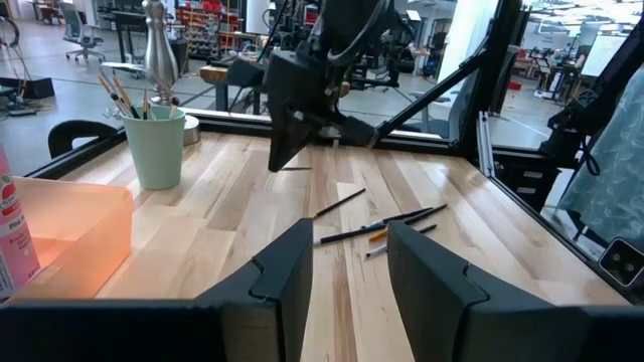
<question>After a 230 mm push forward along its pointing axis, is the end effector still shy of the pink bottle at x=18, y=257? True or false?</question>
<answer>False.</answer>
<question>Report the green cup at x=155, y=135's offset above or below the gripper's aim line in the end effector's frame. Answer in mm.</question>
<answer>In the end effector's frame, the vertical correction needed to align with the green cup at x=155, y=135 is 30 mm down.</answer>
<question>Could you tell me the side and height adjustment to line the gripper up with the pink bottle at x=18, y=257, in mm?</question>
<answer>Move 256 mm to the left and 88 mm down.</answer>
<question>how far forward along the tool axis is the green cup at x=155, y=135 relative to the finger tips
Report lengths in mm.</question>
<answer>Around 334 mm to go.</answer>
